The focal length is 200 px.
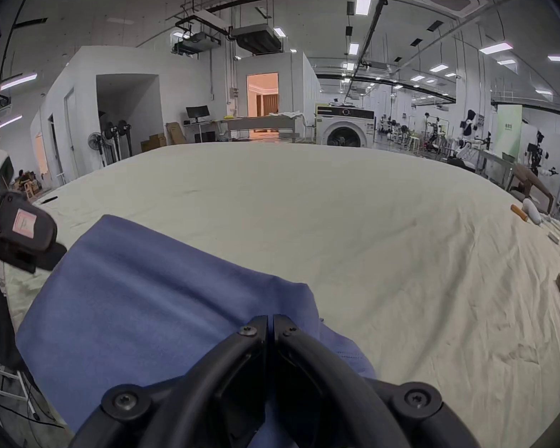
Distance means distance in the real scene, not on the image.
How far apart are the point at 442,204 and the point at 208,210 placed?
428 millimetres

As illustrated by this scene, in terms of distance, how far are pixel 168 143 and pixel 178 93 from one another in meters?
1.573

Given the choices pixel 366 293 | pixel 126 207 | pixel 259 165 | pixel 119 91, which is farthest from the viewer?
pixel 119 91

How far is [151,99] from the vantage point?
4.120m

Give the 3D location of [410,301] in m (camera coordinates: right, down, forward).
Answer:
(0.112, 0.065, 0.141)

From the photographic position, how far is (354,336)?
120mm

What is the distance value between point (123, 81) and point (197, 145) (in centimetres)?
514.8

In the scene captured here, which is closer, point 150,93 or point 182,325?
point 182,325

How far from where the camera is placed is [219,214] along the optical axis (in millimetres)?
281

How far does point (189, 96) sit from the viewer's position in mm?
5012

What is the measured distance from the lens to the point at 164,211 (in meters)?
0.297

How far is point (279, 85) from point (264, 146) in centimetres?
648.3

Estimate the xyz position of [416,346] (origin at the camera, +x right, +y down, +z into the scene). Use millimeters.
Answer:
(98, 86, 105)

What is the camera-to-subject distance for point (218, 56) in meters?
4.915

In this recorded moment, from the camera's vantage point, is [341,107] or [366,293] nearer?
[366,293]

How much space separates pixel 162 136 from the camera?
4.547m

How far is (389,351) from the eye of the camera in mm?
106

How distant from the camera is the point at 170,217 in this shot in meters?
0.275

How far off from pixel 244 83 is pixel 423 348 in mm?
7701

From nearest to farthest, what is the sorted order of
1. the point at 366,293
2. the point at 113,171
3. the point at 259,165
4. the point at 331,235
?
1. the point at 366,293
2. the point at 331,235
3. the point at 259,165
4. the point at 113,171

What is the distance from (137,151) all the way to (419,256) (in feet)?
22.674

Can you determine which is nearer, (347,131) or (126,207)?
(126,207)

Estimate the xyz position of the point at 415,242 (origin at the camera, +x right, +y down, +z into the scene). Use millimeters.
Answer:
(168, 22, 214)
